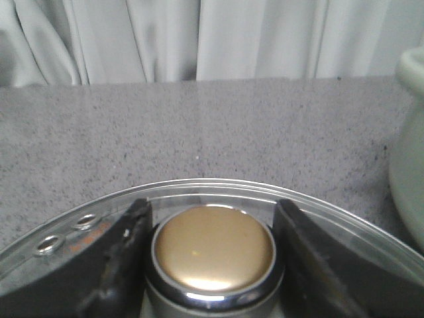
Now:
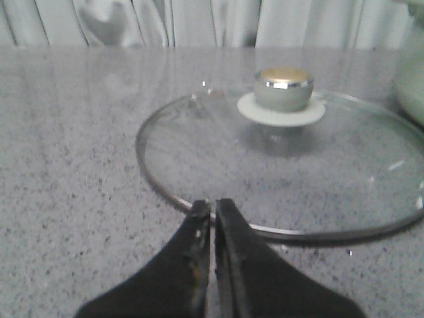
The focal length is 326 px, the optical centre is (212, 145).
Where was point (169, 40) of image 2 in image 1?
[81, 76]
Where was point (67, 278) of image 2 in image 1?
out of view
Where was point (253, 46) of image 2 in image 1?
[193, 80]
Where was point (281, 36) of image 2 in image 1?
[227, 66]
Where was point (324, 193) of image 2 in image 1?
out of view
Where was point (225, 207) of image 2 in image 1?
on the gripper
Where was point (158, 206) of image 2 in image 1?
out of view
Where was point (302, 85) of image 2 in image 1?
hidden
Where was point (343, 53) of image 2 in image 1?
[304, 86]
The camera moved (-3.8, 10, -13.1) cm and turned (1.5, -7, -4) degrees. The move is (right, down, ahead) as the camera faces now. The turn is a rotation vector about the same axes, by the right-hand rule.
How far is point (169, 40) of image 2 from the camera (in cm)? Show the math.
In image 1: (81, 76)
Lens distortion: small
With the camera's turn undone = (81, 76) rotated by (-1.5, 7, 4) degrees = (130, 80)
Shift in y = 80 - 40 = 40 px
Pixels from centre = 80 - 145 = -65 px
Depth = (focal length · move down - pixels from centre · move ahead) / shift = (326 · 10 - (-65) · (-13.1)) / 40 = (3260 - 851.5) / 40 = 2408.5 / 40 = 60.2 cm
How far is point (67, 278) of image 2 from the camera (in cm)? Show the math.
In image 1: out of view, so can't triangulate
Estimated depth ≈ 16.7 cm
